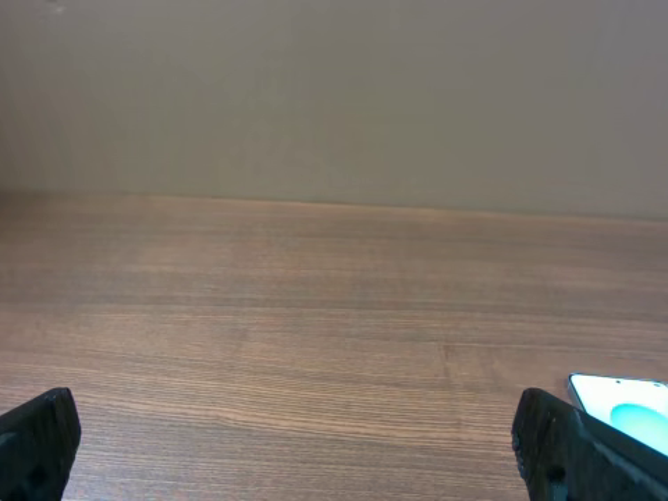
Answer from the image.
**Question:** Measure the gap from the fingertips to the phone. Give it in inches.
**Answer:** 12.8

